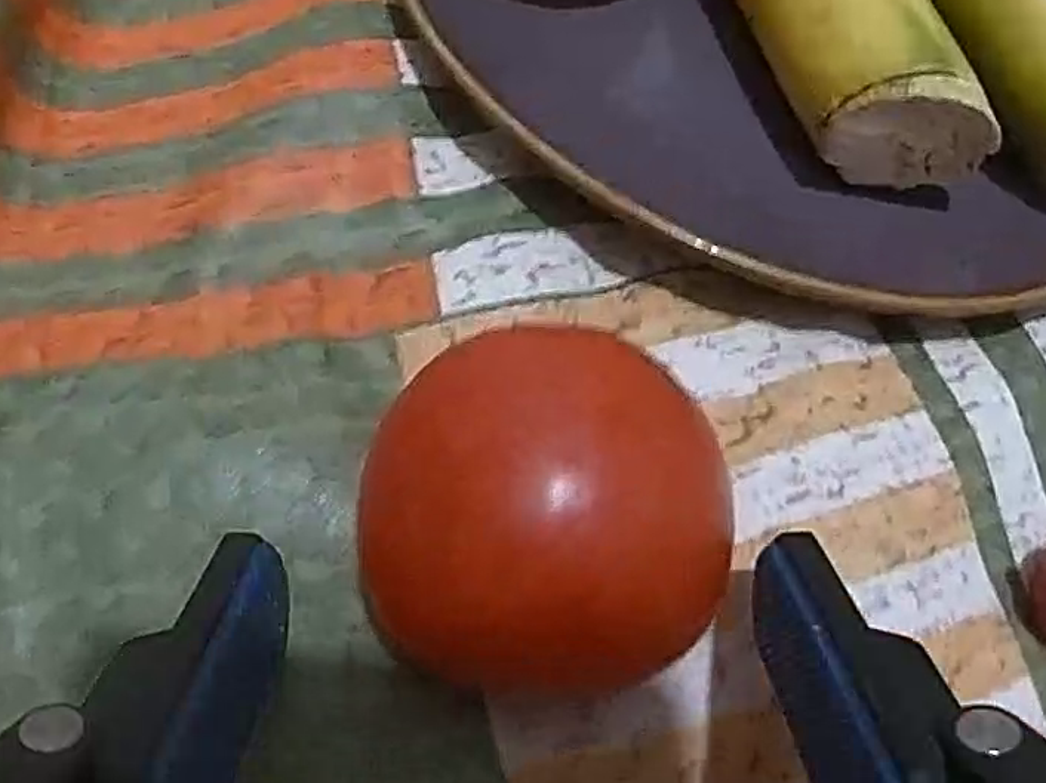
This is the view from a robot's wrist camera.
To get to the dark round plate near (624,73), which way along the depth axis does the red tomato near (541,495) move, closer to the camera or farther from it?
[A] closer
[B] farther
[B]
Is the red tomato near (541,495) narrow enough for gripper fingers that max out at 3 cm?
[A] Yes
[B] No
[B]
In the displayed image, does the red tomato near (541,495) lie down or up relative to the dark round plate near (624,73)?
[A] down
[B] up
[A]
